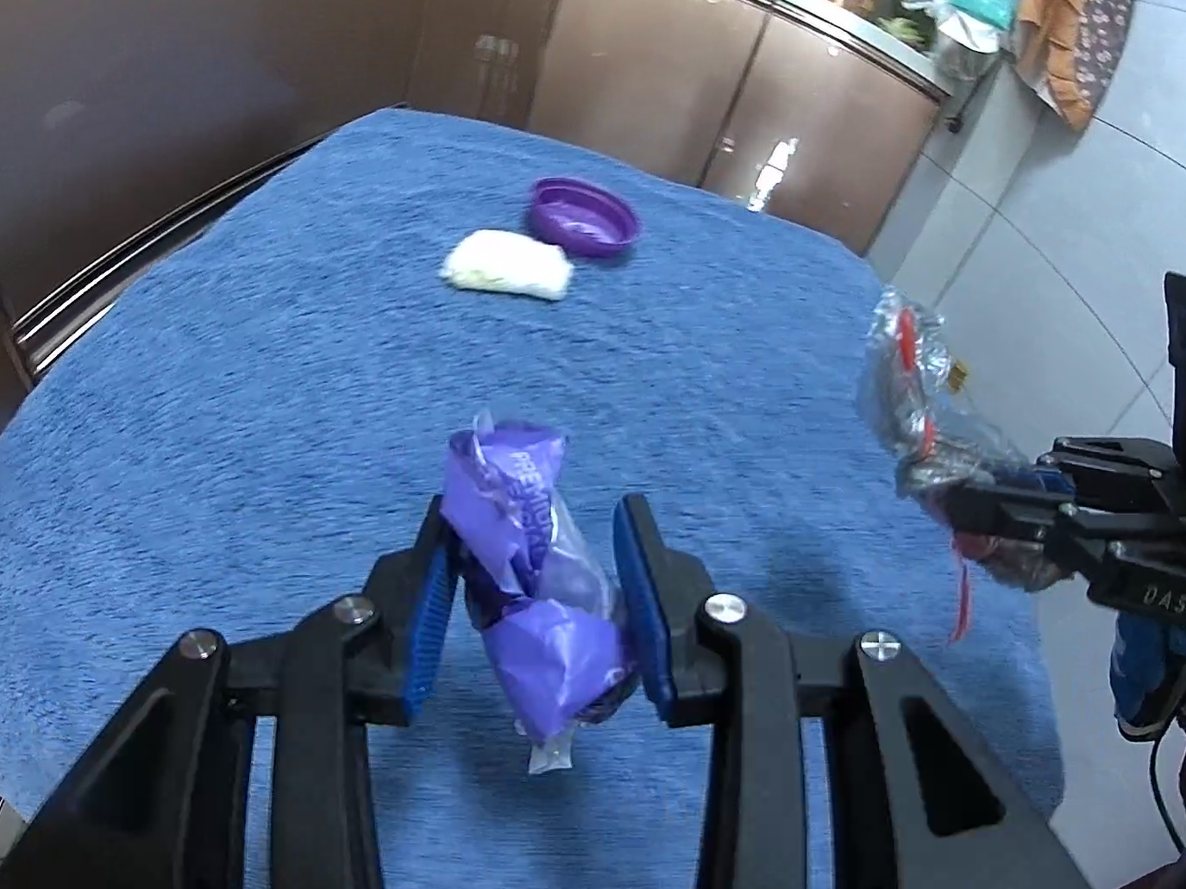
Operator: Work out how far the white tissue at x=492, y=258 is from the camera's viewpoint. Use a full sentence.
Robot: The white tissue at x=492, y=258 has a depth from the camera of 31.2 centimeters.
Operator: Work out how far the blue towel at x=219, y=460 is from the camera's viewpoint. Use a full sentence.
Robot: The blue towel at x=219, y=460 has a depth from the camera of 18.7 centimeters.
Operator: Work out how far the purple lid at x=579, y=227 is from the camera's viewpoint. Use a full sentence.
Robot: The purple lid at x=579, y=227 has a depth from the camera of 37.7 centimeters.
